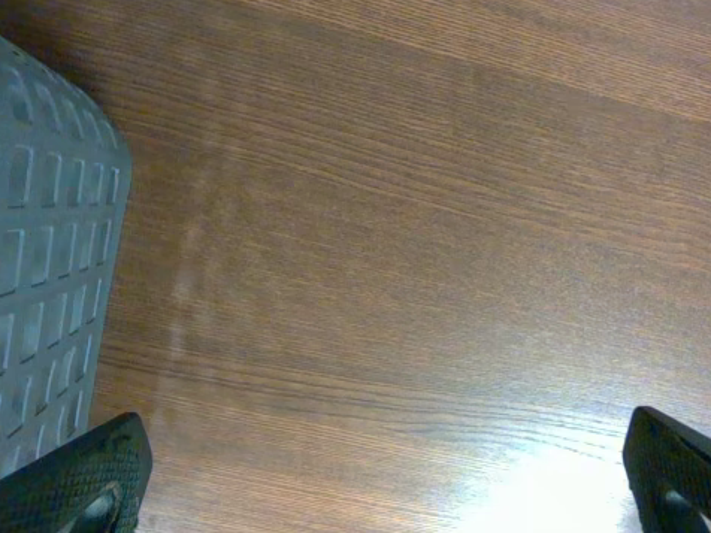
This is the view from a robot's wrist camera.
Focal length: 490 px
| the grey basket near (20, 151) lateral side vs the fingertips | left |
| the grey basket depth | 200 mm |
| the grey basket vertical displacement from gripper boresight, wrist camera | up 27 mm |
